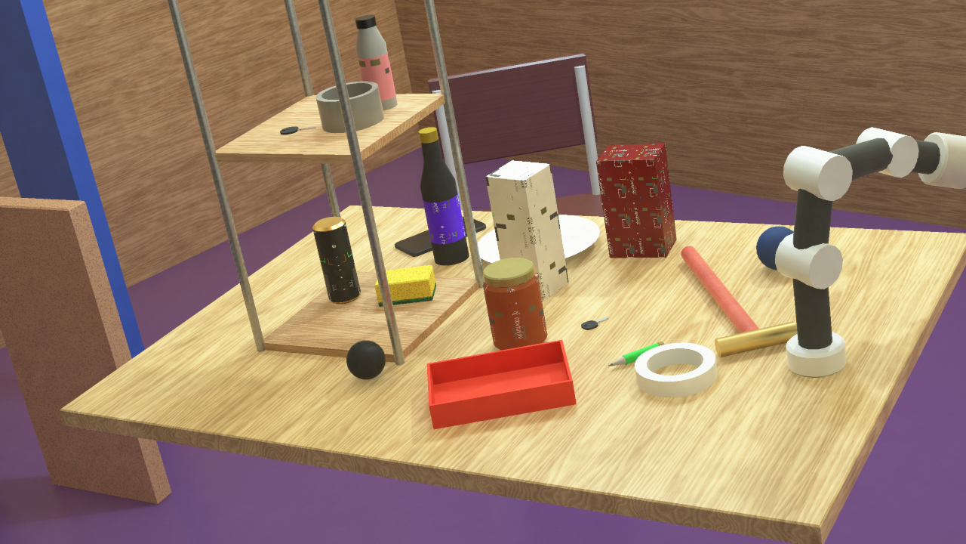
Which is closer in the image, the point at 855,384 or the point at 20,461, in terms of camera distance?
the point at 855,384

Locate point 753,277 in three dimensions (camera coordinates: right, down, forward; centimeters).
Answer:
(41.0, 0.9, 214.5)

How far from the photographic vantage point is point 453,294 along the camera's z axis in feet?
7.35

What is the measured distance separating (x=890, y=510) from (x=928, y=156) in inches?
54.26

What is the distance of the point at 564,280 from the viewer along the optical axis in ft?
7.32

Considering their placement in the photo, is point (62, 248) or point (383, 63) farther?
point (62, 248)

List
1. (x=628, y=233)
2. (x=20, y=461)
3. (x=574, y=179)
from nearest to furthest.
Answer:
(x=628, y=233) < (x=20, y=461) < (x=574, y=179)

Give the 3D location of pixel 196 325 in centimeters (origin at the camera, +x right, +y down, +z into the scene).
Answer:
(-47.2, 8.8, 233.2)

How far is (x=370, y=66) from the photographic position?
2.10m

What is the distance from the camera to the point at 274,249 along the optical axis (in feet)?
16.97

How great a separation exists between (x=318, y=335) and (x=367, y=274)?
0.717ft

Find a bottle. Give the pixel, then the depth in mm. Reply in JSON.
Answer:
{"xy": [374, 60], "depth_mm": 2095}

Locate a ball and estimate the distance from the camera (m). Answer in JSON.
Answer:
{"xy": [365, 360], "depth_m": 2.015}

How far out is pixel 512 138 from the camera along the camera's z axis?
3.79 metres

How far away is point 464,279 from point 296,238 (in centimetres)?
303.2

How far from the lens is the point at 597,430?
71.26 inches

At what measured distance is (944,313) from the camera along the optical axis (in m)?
3.88

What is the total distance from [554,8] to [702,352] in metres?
3.43

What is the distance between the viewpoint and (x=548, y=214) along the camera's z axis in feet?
7.13
